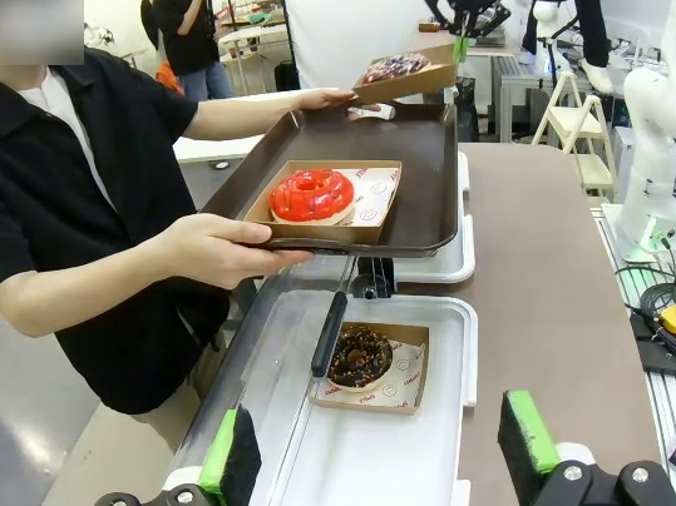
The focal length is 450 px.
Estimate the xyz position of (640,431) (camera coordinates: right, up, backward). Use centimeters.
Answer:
(37.4, -21.5, -44.2)

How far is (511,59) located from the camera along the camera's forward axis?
2166 mm

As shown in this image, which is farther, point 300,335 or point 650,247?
point 650,247

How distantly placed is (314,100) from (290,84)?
311.8 cm

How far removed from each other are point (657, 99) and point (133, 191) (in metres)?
0.950

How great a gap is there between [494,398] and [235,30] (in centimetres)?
404.9

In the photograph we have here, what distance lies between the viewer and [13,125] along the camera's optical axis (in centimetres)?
42.4

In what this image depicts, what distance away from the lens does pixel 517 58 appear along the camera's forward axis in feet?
7.093

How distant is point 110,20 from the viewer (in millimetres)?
3806

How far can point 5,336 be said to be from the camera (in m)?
2.069

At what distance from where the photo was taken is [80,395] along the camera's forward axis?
5.551 ft

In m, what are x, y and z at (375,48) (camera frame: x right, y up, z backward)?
(0.249, 1.365, -2.816)

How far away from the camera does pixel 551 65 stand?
1959 mm

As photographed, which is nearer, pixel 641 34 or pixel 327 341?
pixel 327 341

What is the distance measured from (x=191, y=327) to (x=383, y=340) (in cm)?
32.9

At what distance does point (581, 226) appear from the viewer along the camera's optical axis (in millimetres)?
773

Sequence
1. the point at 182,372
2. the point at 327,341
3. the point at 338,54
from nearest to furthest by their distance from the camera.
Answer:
the point at 327,341, the point at 182,372, the point at 338,54

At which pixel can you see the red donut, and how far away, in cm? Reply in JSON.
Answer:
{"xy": [312, 193], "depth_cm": 46.0}
